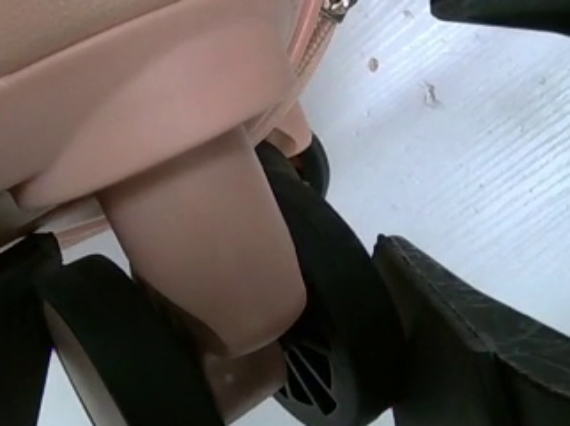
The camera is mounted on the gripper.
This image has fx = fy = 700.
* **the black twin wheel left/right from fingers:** 7 mm left.
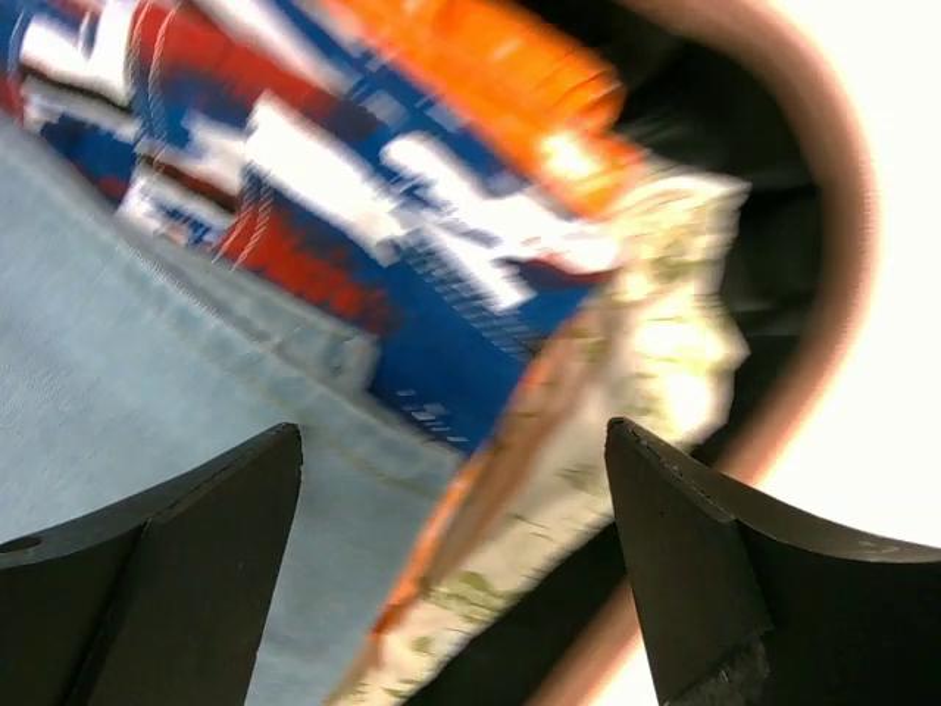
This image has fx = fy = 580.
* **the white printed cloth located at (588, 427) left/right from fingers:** 45 mm right.
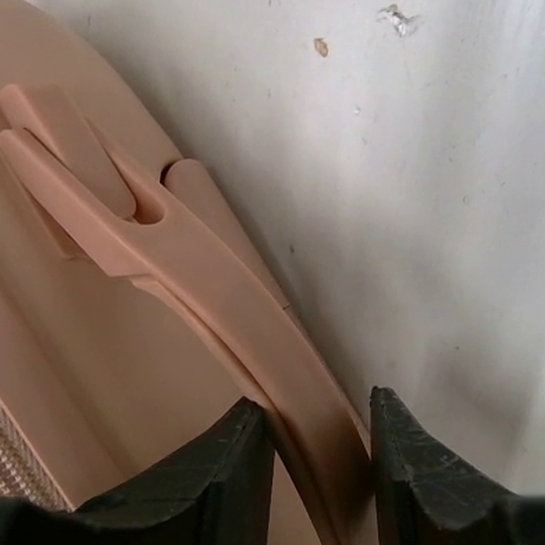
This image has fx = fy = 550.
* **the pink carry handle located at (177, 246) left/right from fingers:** 33 mm left.
